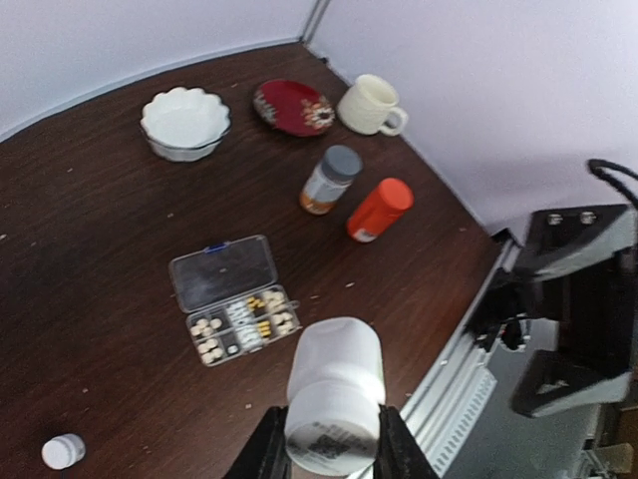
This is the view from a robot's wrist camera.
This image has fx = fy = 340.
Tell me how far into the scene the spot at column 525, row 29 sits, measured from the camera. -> 46.1cm
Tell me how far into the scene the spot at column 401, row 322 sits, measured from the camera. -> 49.6cm
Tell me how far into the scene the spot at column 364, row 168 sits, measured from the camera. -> 61.1cm
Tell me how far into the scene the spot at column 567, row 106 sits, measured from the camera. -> 48.4cm
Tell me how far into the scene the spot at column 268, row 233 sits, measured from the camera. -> 47.2cm
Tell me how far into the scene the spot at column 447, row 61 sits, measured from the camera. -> 60.4cm
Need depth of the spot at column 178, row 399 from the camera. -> 33.1cm
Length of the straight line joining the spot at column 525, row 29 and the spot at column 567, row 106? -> 16.5cm
